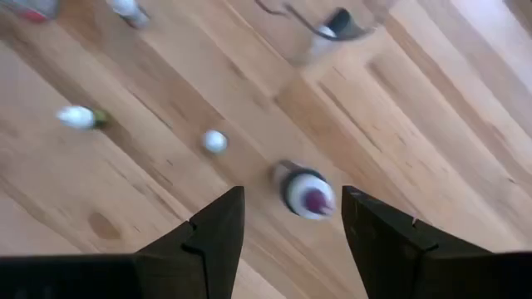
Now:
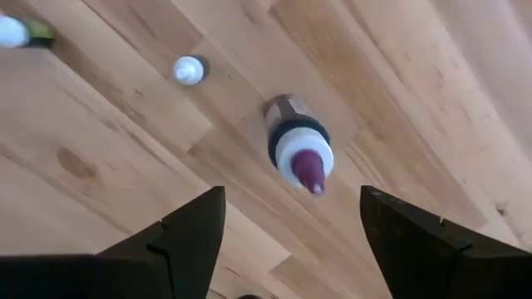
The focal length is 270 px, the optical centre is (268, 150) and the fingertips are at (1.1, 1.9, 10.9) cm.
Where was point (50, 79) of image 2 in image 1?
[97, 153]
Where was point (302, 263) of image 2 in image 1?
out of view
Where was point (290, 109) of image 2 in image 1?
[294, 165]
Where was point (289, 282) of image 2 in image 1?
out of view
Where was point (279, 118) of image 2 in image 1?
[287, 172]
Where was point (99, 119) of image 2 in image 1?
[132, 184]
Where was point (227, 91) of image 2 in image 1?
[240, 159]
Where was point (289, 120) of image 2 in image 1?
[296, 170]
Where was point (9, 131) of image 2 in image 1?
[52, 198]
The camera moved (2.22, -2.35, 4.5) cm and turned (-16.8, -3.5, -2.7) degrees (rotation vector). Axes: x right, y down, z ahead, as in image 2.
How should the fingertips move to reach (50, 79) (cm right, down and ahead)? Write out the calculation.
Same point in image 1: (97, 153)
Lens distortion: small
Corrected for the turn = (97, 153) rotated by (16.8, 3.5, 2.7) degrees = (114, 65)
Shift in x = 114 − 50 = 64 px
Pixels from centre = 114 − 268 = -154 px
Depth = (focal length × move right − pixels from centre × move ahead) / shift = (270 × 2.22 − (-154) × 4.5) / 64 = (599.4 − (-693)) / 64 = 1292.4 / 64 = 20.2 cm
Right of the camera ≈ -16.5 cm
Down from the camera ≈ -5.4 cm
From the fingertips = (right, down, depth) − fingertips = (-16.5, -5.4, 20.2) − (1.1, 1.9, 10.9) = (-17.6, -7.3, 9.3) cm
If I closed now, would that point be between the fingertips? no
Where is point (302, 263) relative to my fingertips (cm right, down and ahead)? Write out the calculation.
Same point in image 1: out of view, so can't triangulate
Depth by eye ≈ 27.2 cm
Right of the camera = (x − centre x) × depth / focal length = (302 − 268) × 27.2 / 270 = 3.4 cm
Down from the camera = (y − centre y) × depth / focal length = (263 − 150) × 27.2 / 270 = 11.4 cm
From the fingertips = (right, down, depth) − fingertips = (3.4, 11.4, 27.2) − (1.1, 1.9, 10.9) = (2.3, 9.5, 16.3) cm
If I closed now, would that point be between the fingertips? no
